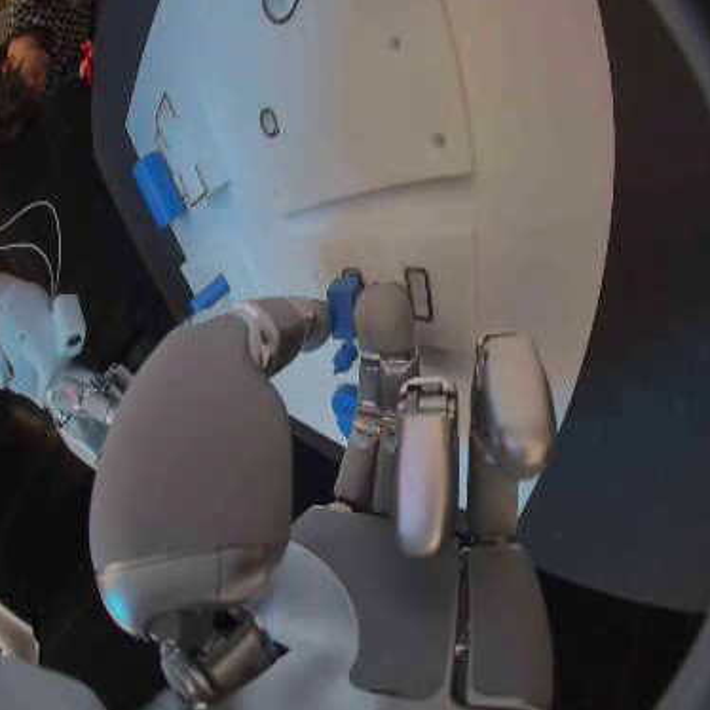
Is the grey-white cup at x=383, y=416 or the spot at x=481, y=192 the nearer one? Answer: I can't spot any grey-white cup.
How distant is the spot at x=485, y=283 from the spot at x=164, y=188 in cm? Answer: 26.6 cm.
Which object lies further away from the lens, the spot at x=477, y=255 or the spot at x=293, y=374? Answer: The spot at x=293, y=374.
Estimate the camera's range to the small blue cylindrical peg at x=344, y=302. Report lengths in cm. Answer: 12.7 cm.
